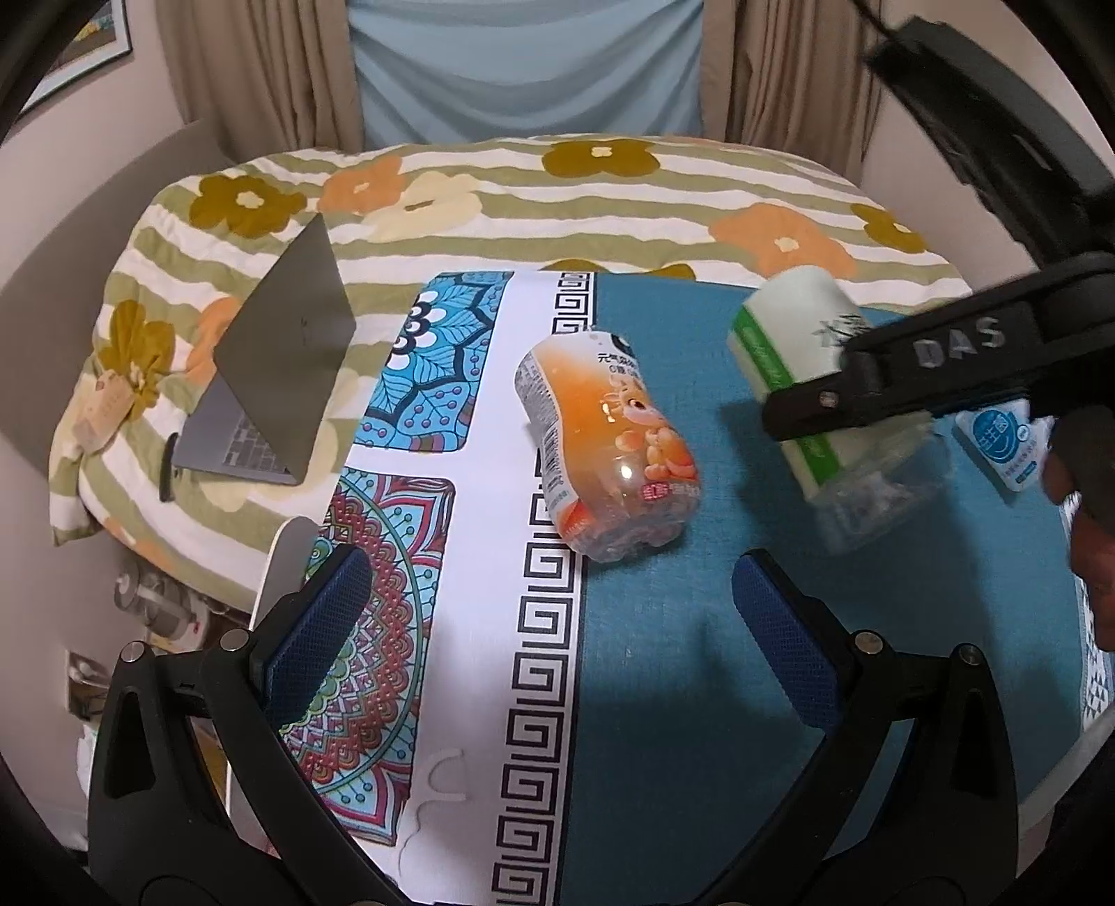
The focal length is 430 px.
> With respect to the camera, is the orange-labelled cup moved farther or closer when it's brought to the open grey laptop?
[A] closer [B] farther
B
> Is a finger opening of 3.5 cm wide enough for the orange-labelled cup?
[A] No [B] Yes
A
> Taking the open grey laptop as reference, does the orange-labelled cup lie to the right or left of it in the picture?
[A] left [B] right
B
